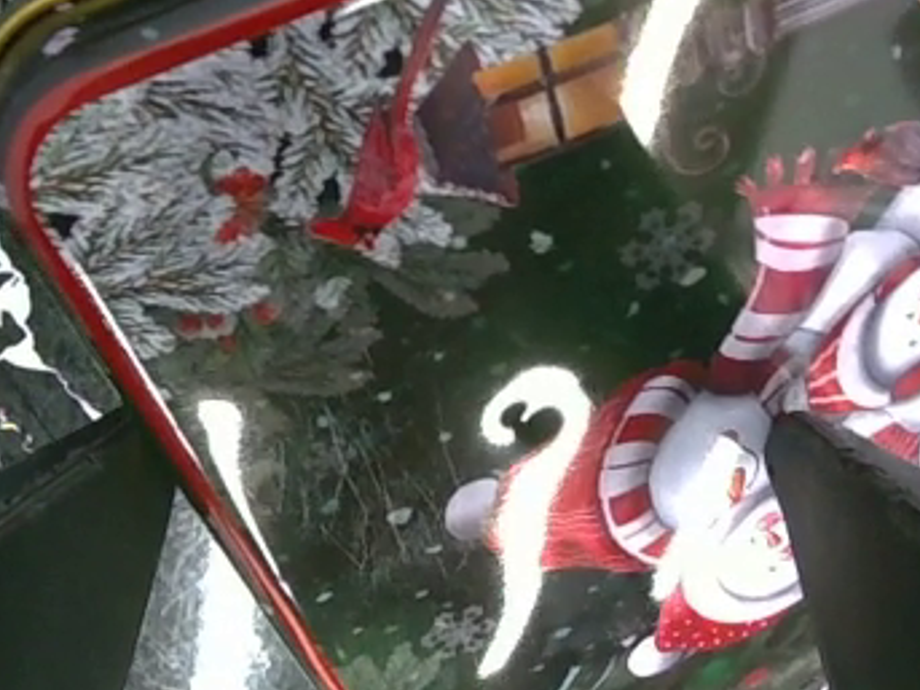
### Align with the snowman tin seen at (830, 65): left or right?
Right.

